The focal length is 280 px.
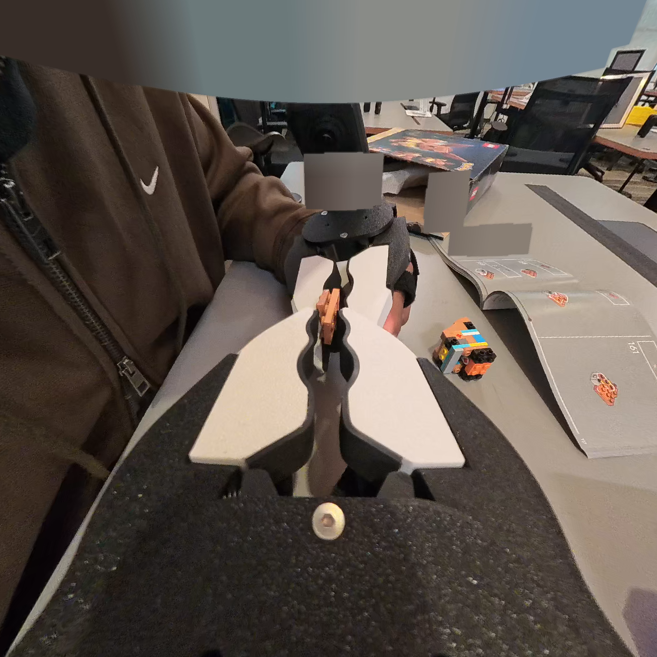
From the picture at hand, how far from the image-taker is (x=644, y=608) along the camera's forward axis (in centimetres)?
15.0

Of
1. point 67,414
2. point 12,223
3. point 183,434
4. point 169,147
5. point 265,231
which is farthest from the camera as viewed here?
point 265,231

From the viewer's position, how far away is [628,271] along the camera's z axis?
0.391 m

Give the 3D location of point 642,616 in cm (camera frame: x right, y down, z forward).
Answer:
(16.9, 15.5, 14.8)

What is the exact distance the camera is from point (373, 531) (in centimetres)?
4.9

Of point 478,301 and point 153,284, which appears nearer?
point 153,284

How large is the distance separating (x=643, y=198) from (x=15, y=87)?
15.586 ft

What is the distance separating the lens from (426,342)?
28.5 centimetres

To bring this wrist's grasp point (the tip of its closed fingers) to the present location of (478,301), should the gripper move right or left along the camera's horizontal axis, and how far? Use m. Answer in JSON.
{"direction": "right", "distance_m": 0.182}

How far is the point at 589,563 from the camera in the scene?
6.43 inches

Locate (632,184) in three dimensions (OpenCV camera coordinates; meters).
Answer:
(3.640, -1.725, 3.296)

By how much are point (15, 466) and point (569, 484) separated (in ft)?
1.063

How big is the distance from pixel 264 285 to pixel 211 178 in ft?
0.441

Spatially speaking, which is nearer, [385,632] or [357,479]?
[385,632]

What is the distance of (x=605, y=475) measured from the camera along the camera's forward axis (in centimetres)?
19.8

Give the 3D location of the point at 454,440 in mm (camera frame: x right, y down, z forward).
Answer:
(32, 28, 69)

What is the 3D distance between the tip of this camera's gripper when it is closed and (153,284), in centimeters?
14.8

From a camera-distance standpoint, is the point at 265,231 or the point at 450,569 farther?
the point at 265,231

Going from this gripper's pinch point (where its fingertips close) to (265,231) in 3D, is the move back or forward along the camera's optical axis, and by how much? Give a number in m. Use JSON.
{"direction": "forward", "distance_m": 0.183}

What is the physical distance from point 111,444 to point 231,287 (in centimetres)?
19.9

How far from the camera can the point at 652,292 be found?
0.359m

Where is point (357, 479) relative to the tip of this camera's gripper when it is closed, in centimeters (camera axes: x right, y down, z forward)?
(2.0, 11.3, 4.6)

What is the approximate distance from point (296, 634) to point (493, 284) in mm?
362

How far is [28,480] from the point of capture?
0.133m

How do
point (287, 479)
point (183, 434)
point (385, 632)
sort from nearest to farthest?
point (385, 632) < point (183, 434) < point (287, 479)

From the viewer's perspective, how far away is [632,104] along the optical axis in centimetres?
176.5

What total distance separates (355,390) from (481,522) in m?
0.041
